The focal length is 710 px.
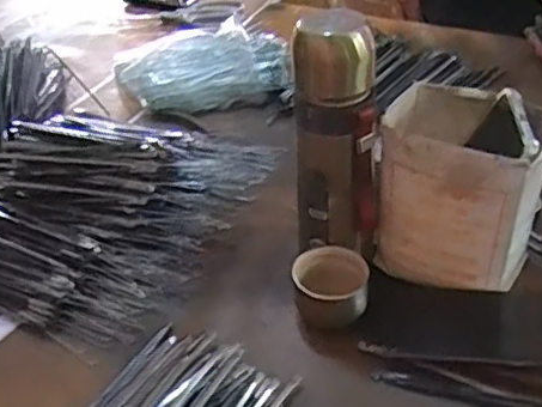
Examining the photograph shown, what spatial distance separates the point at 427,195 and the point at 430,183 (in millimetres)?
12

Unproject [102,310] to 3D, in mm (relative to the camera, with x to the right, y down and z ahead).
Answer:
(-147, 94, 621)

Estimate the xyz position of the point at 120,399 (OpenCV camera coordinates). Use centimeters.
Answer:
(-11.8, 15.2, 55.4)

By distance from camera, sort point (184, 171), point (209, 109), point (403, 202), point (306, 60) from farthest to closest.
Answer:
point (209, 109)
point (184, 171)
point (403, 202)
point (306, 60)

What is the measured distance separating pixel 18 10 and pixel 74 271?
0.72m

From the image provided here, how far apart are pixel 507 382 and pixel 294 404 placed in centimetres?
16.5

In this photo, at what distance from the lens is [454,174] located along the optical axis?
541 mm

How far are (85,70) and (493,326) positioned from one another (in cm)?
71.2

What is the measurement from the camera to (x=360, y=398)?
559 millimetres

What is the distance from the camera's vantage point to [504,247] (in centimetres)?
57.6

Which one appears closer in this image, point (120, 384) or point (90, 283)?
point (120, 384)

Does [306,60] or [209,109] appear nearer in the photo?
[306,60]

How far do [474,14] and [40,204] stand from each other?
70.4 centimetres

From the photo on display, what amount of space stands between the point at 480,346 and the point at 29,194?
45.0 centimetres

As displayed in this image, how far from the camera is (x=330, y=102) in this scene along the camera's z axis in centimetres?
54.5

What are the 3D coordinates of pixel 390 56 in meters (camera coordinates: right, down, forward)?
(0.157, -0.193, 0.940)

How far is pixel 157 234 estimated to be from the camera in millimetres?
669

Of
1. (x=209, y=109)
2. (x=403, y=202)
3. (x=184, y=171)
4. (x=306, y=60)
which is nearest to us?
(x=306, y=60)

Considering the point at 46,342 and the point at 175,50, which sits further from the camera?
the point at 175,50

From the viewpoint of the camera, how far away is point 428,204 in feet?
1.87

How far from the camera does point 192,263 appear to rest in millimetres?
661

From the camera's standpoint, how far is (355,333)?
609 millimetres

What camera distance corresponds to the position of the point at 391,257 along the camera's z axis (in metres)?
0.63
